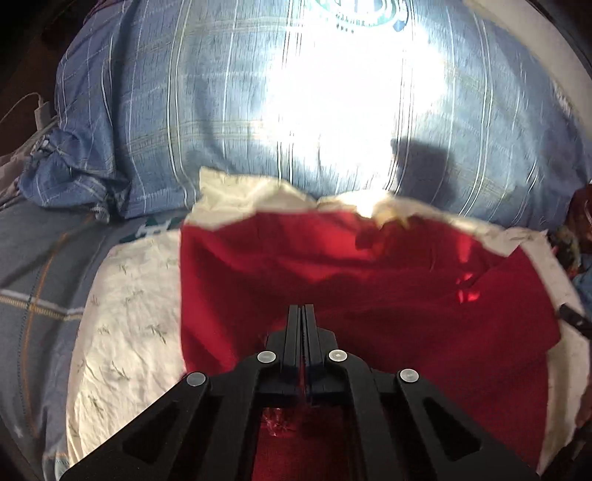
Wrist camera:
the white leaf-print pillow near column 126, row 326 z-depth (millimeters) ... 156
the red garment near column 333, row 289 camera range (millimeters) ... 186
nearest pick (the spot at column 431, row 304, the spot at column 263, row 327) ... spot at column 263, row 327
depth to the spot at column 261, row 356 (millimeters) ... 75
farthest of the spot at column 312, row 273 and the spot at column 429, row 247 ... spot at column 429, row 247
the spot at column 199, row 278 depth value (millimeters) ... 151
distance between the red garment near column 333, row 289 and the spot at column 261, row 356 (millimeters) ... 118
